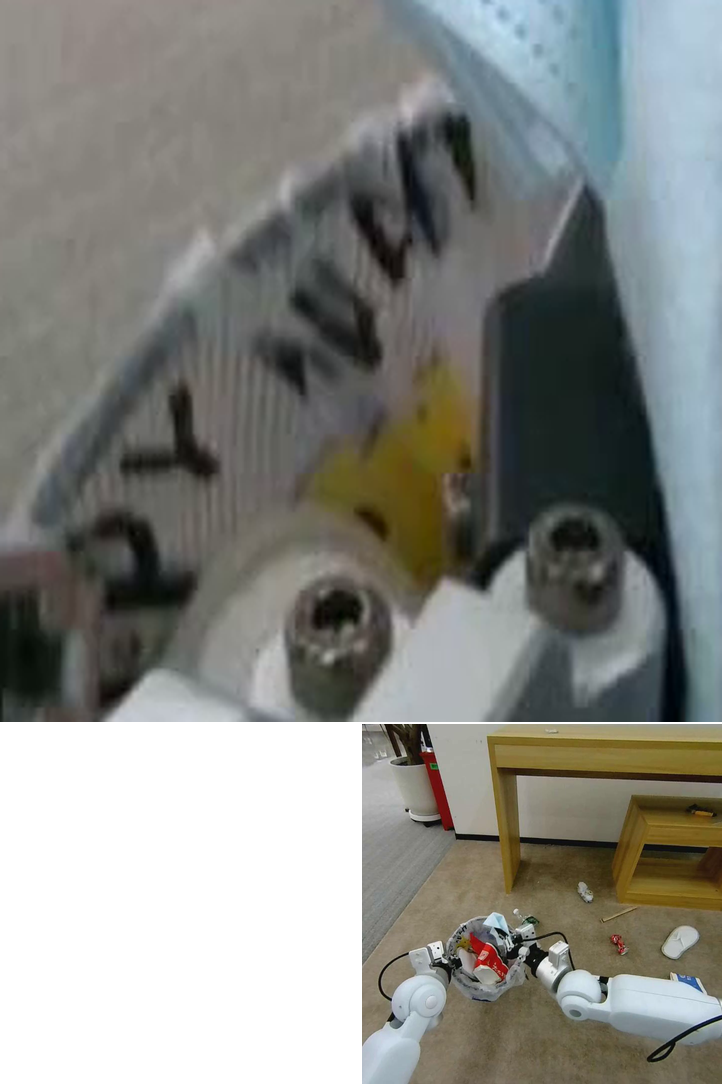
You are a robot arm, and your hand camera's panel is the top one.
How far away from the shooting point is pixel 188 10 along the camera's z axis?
1.580 meters

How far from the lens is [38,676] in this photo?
20.1cm

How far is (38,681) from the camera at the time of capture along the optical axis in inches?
7.93

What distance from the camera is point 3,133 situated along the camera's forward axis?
4.839 ft

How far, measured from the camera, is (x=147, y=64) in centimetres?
148.7
